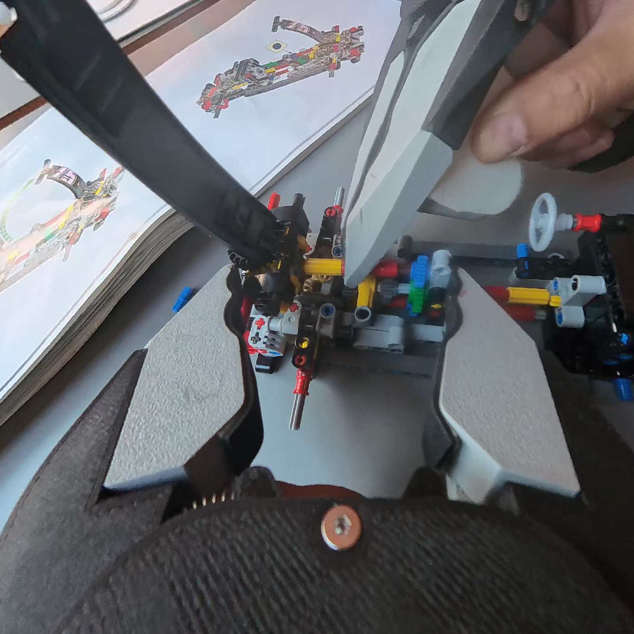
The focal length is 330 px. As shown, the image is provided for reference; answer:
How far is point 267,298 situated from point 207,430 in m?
0.069

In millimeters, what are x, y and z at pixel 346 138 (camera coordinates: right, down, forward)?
(22, -128, 228)

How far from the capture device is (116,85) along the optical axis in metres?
0.082

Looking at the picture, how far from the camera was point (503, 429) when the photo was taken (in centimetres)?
6.6

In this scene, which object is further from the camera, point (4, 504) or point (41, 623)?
point (4, 504)

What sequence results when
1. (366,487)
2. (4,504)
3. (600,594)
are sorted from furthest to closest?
(4,504) > (366,487) > (600,594)

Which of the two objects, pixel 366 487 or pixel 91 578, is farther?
pixel 366 487

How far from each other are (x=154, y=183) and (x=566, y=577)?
118 mm

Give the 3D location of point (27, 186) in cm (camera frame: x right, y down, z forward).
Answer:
(-20.5, -9.5, 25.0)

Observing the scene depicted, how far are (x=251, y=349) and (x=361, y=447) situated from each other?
2.74 inches

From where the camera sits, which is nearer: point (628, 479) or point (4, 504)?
point (628, 479)

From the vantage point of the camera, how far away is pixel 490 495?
2.45 inches

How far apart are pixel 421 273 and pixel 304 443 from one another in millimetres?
94

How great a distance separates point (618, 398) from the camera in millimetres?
135

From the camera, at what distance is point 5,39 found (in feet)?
0.210

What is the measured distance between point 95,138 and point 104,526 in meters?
0.082

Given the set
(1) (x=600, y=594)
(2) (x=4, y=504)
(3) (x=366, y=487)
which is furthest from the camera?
(2) (x=4, y=504)

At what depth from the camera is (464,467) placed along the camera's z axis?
66 mm

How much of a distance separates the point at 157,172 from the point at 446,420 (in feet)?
0.323

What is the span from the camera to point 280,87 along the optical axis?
258 millimetres

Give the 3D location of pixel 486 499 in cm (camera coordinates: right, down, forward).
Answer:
(3.3, 3.5, 6.4)

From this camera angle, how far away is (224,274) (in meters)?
0.123

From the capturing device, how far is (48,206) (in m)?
0.233
